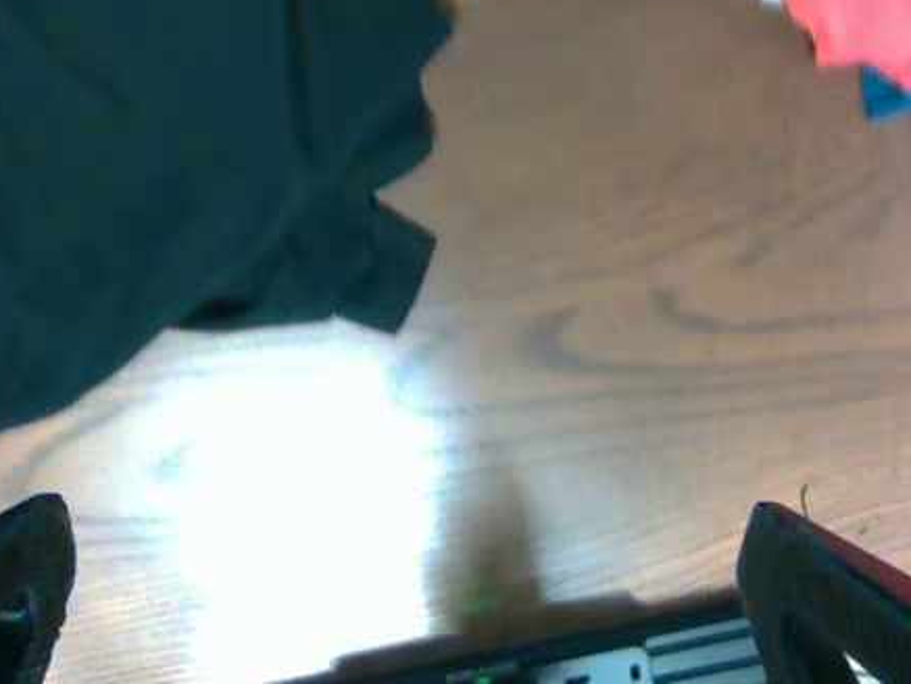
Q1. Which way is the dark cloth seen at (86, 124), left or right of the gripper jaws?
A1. left

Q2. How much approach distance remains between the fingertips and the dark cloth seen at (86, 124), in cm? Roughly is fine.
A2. 31

